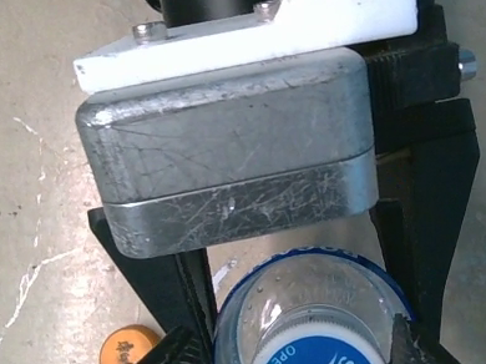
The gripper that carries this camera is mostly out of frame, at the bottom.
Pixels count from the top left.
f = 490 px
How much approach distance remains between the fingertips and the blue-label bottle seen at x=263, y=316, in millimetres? roughly 25 mm
